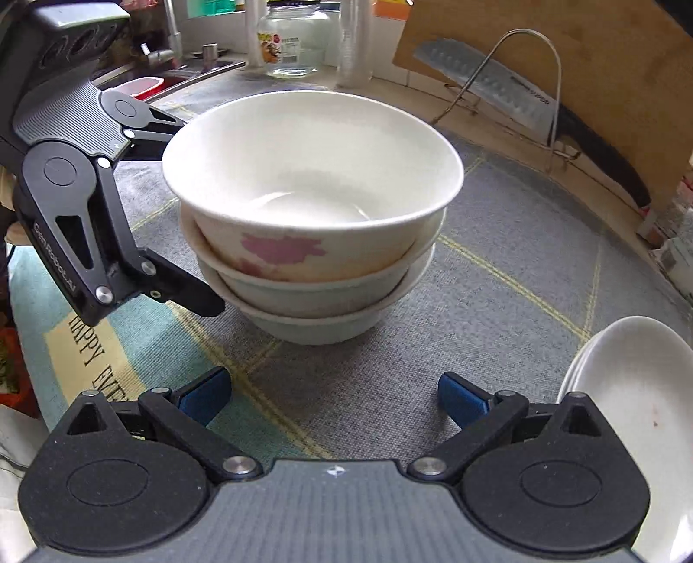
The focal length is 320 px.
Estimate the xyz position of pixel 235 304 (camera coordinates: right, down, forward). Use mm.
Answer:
(-38, 2, 119)

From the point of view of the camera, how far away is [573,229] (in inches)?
8.94

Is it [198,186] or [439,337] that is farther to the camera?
[439,337]

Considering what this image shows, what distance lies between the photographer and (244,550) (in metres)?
0.033

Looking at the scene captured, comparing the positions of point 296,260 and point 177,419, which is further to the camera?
point 296,260

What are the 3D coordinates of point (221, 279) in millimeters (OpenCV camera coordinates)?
(-44, -7, 119)

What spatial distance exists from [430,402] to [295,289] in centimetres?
9.0

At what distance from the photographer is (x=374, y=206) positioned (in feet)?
0.517

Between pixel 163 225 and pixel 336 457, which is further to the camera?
pixel 163 225

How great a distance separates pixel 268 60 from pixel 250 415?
20.64 inches

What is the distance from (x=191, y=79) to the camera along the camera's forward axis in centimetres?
42.9

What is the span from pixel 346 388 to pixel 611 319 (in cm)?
20.2

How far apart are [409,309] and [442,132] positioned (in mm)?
238

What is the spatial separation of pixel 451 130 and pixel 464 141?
0.025 metres

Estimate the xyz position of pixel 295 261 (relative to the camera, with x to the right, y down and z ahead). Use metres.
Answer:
(-0.012, -0.010, 0.092)

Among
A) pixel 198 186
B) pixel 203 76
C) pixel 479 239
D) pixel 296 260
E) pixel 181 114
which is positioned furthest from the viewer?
pixel 203 76

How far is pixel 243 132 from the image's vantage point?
5.40 inches

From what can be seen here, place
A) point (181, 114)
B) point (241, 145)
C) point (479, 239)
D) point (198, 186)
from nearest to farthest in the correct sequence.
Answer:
point (198, 186) < point (241, 145) < point (479, 239) < point (181, 114)

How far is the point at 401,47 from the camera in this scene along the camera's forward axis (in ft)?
0.982

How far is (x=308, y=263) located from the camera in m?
0.093

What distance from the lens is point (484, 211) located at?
9.08 inches

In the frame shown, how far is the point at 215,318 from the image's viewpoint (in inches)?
6.71

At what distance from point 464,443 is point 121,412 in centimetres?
9.3
